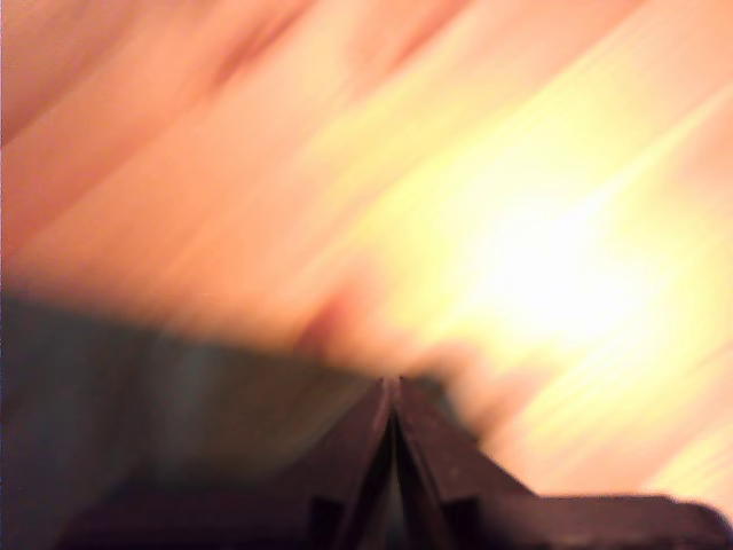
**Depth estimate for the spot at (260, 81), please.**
approximately 23.3 centimetres

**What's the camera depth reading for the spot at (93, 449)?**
approximately 21.5 centimetres

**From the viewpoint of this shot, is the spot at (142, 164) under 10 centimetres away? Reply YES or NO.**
NO

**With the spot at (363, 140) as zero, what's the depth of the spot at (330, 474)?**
approximately -13.6 centimetres

